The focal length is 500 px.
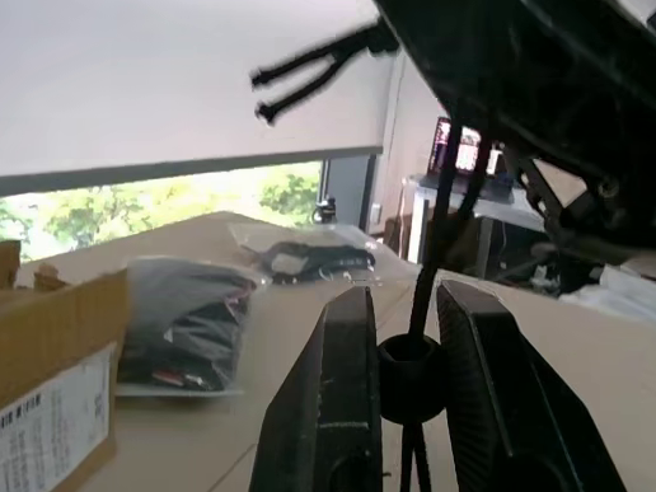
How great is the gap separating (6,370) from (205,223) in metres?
0.55

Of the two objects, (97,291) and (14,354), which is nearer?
(14,354)

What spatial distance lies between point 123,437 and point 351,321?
0.31 meters

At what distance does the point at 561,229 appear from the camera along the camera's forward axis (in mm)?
113

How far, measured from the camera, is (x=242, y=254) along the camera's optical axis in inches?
25.34

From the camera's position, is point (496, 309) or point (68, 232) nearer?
point (496, 309)

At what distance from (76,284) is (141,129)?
62.8 cm

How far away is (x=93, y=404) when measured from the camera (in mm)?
286

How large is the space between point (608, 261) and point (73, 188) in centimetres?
75.7

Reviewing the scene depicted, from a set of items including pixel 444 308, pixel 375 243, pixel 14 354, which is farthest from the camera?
pixel 375 243

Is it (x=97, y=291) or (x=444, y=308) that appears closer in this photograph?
(x=444, y=308)

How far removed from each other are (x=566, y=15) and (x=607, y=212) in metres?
0.05

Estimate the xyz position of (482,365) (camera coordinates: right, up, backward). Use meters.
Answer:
(0.021, -0.017, -0.067)

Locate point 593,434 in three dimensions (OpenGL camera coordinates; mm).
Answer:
(33, -24, -60)

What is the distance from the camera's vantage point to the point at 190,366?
35.5 centimetres

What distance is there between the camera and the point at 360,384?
65mm

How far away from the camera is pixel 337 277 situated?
637 millimetres

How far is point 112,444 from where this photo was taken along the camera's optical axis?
31.6 centimetres

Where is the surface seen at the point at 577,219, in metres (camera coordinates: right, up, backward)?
(0.056, 0.006, -0.109)

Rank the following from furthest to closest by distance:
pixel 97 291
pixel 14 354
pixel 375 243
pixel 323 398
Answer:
1. pixel 375 243
2. pixel 97 291
3. pixel 14 354
4. pixel 323 398

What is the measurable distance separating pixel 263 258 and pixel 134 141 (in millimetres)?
338

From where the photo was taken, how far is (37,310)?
0.23 m

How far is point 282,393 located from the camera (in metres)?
0.07
